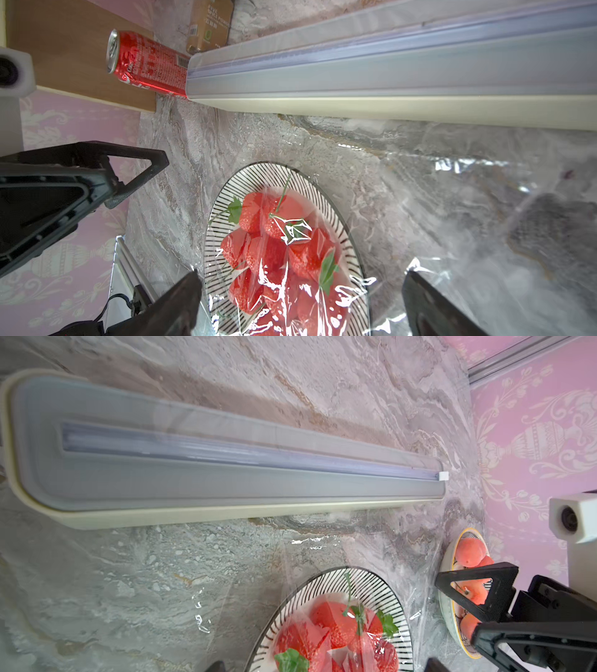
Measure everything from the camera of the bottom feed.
The arm's lateral step to align the jaws with the dispenser box near (223, 476) is 55 millimetres left.
The gripper, to aim squarely at the dispenser box near (223, 476), must move in the image up.
Looking down the gripper's axis, the fingertips are behind the dispenser box near (223, 476) by 66 millimetres.
